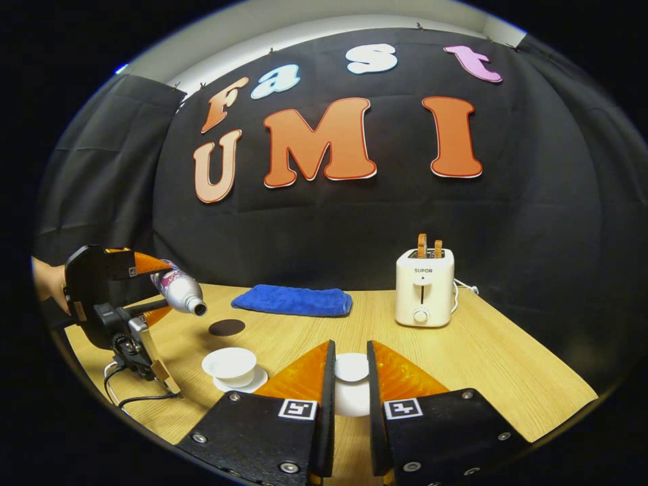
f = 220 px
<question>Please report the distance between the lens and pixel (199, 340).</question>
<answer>38.6cm</answer>
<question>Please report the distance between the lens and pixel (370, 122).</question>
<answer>52.2cm</answer>
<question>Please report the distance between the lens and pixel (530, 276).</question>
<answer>40.5cm</answer>
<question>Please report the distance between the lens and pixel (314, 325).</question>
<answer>47.5cm</answer>
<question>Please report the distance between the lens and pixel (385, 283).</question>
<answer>62.7cm</answer>
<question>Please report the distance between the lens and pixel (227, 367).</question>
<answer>22.8cm</answer>
